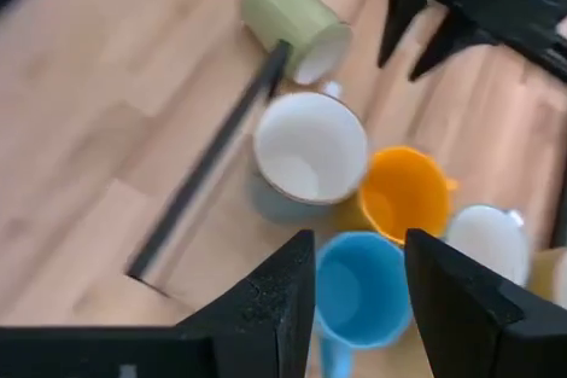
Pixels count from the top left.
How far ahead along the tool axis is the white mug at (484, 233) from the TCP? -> 211 millimetres ahead.
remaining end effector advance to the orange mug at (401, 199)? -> 282 millimetres in the pointing direction.
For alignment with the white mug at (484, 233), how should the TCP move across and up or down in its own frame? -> It's 129 millimetres to the right and 114 millimetres down.
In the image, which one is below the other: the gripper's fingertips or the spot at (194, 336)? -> The spot at (194, 336) appears below the gripper's fingertips in the image.
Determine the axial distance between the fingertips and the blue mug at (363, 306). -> About 214 millimetres, forward only.
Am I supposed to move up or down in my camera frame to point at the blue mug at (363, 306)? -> Down, in the image.
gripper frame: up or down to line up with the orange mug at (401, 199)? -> You'd move down.
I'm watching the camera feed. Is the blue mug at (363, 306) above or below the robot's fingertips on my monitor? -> In the picture, the blue mug at (363, 306) is below the robot's fingertips.
